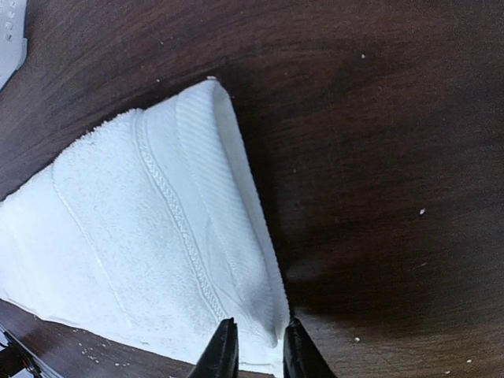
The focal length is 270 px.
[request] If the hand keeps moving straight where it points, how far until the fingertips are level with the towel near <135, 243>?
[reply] Approximately 2.6cm
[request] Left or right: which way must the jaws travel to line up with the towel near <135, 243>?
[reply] Left
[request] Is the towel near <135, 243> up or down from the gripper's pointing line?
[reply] Up
